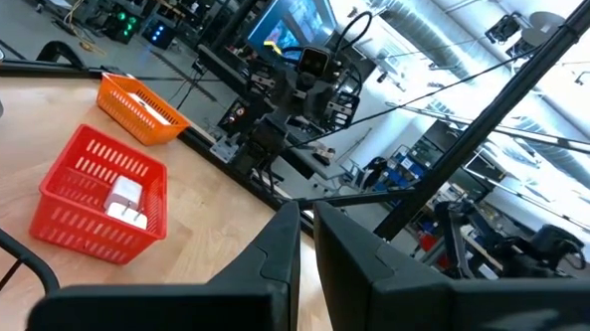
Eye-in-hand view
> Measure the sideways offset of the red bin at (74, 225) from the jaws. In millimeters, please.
left by 183
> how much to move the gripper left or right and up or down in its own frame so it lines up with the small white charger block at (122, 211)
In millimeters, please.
left by 162, then down by 106
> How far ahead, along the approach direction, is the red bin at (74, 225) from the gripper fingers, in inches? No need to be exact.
6
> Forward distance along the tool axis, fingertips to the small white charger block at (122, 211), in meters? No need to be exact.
0.18
